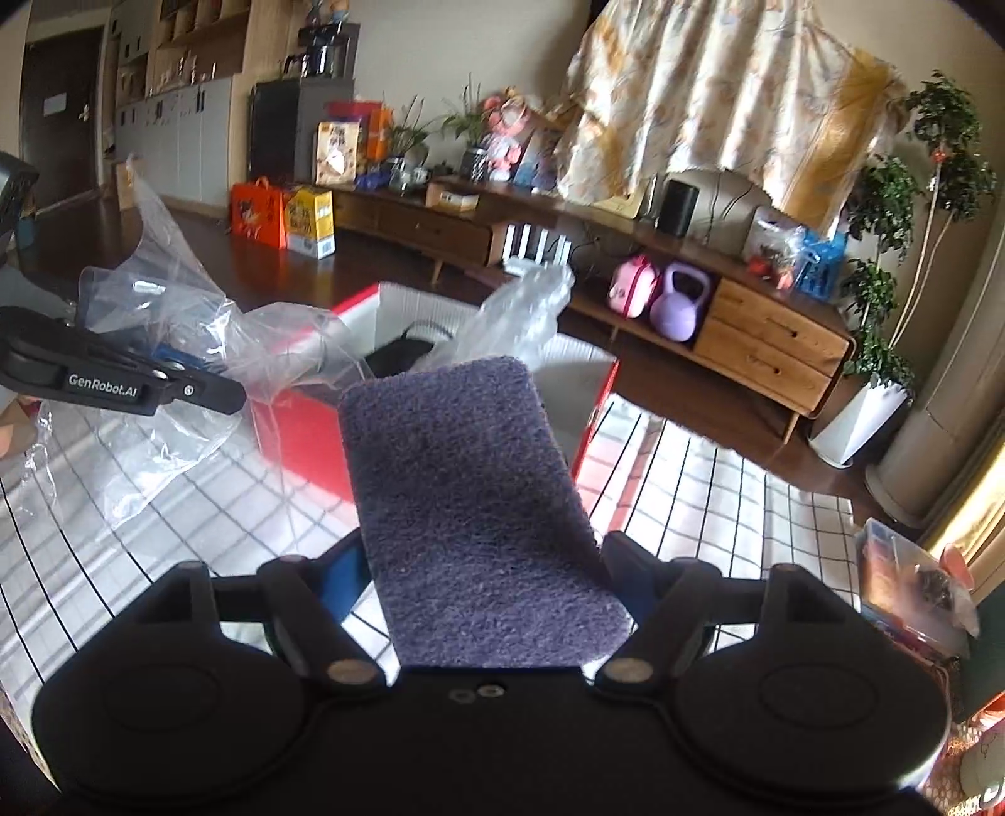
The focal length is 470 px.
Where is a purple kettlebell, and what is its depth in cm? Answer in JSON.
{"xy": [675, 312], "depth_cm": 149.0}
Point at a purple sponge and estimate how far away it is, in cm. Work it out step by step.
Location: (483, 553)
Endpoints: (367, 555), (577, 492)
Size in the image = sqrt((577 - 367)**2 + (555 - 492)**2) = 219 px
Physical size ~ 5.8 cm
Distance = focal length * physical size / size in the image = 470 * 5.8 / 219 = 12.4 cm
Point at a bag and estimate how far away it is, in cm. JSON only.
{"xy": [256, 202], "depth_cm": 203.6}
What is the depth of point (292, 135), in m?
1.86
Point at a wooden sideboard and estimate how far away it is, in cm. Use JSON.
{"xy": [786, 346], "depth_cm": 131.4}
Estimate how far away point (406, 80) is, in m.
1.80
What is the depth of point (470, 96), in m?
1.72
